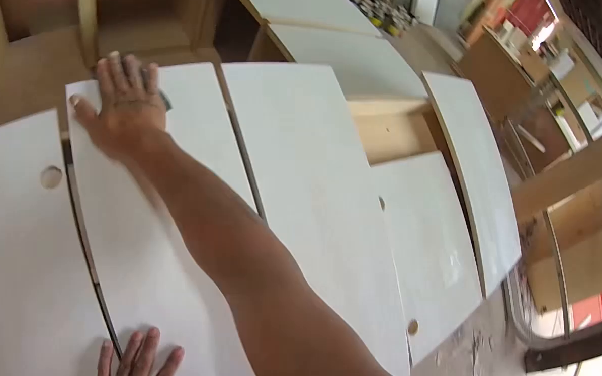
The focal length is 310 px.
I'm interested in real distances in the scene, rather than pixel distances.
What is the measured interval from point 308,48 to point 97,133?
34.59 inches

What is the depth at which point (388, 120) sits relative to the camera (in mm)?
752

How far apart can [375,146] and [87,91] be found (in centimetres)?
62.6

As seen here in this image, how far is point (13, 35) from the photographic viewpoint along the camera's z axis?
4.131 ft

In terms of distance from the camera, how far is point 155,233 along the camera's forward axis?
365mm

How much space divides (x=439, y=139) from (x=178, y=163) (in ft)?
2.481

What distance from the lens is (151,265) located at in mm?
355

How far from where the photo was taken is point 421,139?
1.050 meters

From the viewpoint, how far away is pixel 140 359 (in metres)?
0.302

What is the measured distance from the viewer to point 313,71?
1.909 feet

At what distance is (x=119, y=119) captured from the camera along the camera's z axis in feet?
1.119

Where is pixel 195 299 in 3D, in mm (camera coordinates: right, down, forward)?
(-136, 147, 371)

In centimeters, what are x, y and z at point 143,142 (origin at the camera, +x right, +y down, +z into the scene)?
(-18.3, -5.8, 33.0)

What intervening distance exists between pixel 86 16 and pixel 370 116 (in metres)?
1.417

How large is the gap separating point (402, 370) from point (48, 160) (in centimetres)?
72.4

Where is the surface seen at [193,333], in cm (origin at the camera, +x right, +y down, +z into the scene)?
(-13.7, 19.3, 36.0)

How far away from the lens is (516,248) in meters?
0.906
